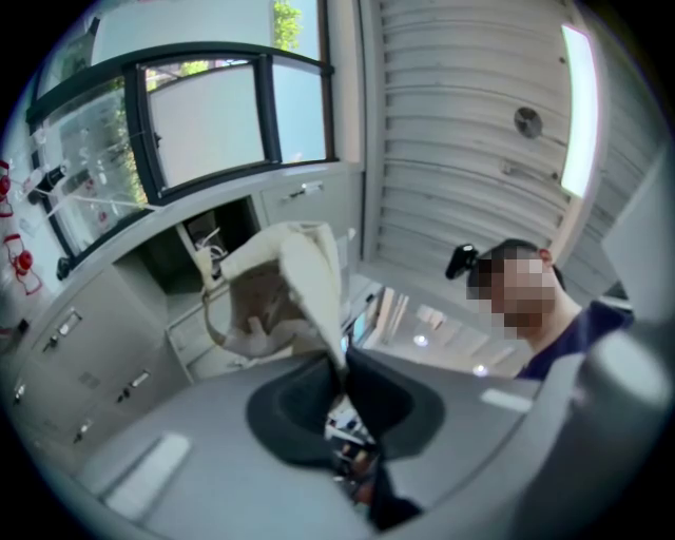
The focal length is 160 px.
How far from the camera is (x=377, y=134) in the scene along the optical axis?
117.8 centimetres

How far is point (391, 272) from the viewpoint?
1.924 meters

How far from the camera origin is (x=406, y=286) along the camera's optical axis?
1773mm

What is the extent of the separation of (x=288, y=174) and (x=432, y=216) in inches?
58.84

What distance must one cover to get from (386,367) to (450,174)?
167.6 centimetres

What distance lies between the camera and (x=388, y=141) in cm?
129.5

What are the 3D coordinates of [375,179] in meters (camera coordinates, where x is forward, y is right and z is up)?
(1.467, 0.371, 0.905)

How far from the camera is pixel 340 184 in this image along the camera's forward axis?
26.44 inches

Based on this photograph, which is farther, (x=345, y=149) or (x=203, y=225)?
(x=345, y=149)

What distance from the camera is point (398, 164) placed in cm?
136.8

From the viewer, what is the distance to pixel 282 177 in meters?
0.455

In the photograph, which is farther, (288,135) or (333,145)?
(333,145)

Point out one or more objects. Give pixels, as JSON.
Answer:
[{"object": "cap", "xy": [284, 284]}]

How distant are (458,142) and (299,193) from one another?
142.8 cm

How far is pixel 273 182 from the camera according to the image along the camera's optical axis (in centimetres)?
44.2

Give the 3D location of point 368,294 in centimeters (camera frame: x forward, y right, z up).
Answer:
(298.7, 56.0, -49.8)

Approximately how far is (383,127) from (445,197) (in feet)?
2.948

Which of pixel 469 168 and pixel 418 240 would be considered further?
pixel 418 240
